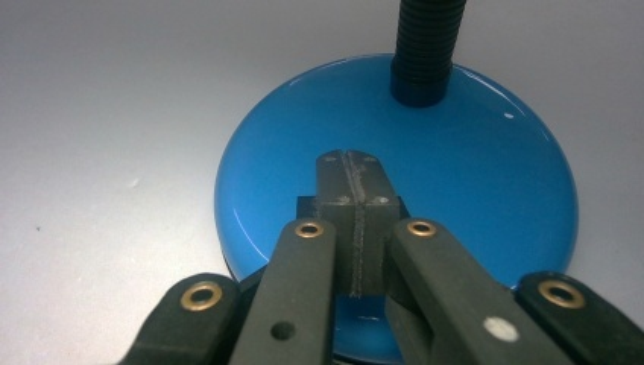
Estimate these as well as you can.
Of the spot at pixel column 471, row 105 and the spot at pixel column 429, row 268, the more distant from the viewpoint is the spot at pixel column 471, row 105.
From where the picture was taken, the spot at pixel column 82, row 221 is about 0.153m away.
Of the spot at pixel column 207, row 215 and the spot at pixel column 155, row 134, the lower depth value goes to the spot at pixel column 207, row 215.
